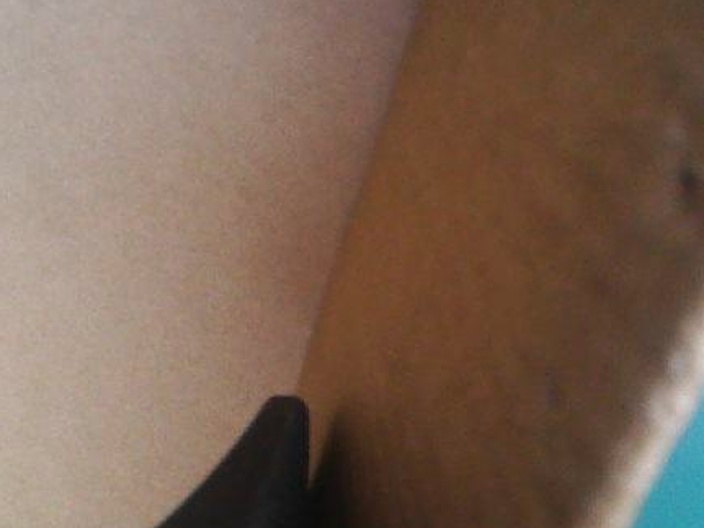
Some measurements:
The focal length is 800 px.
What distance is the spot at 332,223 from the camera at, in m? 0.15 metres, roughly.
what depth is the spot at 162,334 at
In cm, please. Estimated at 16 centimetres.
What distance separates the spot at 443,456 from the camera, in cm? 8 centimetres from the camera.
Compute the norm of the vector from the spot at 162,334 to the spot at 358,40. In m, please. 0.07 metres
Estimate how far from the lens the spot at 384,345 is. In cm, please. Looks like 11 centimetres.
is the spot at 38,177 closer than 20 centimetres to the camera yes
